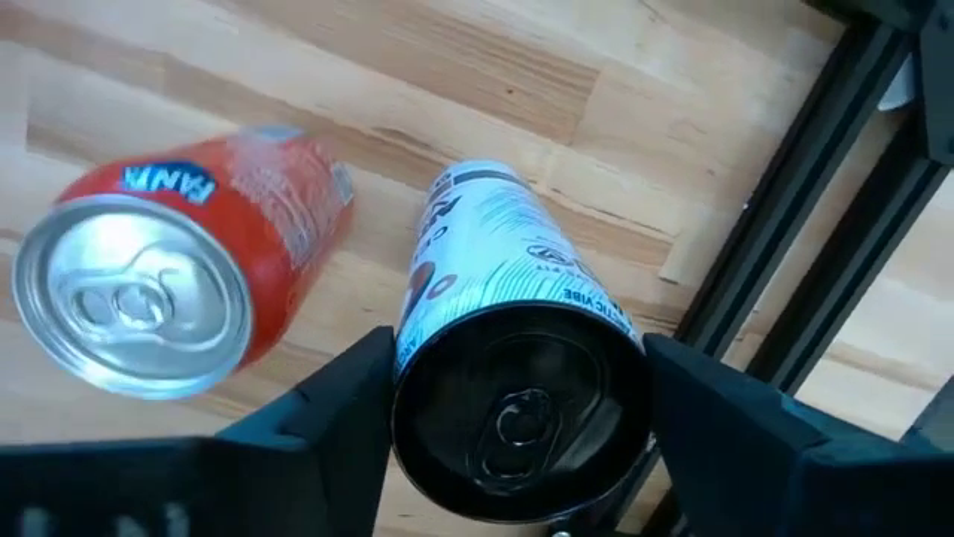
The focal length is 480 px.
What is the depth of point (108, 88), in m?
0.209
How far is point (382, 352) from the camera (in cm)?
8.9
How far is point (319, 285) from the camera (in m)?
0.249
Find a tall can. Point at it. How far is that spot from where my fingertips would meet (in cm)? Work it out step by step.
Where the fingertips would meet: at (531, 351), depth ≈ 10.9 cm
Tall can: at (173, 252), depth ≈ 11.4 cm
Forward = object depth − fingertip depth = 11.4 − 10.9 = 0.5 cm
Right of the fingertips ≈ -8.5 cm
Down from the fingertips ≈ -2.2 cm
Distance = √(forward² + right² + down²) = √(0.5² + (-8.5)² + (-2.2)²) = 8.8 cm
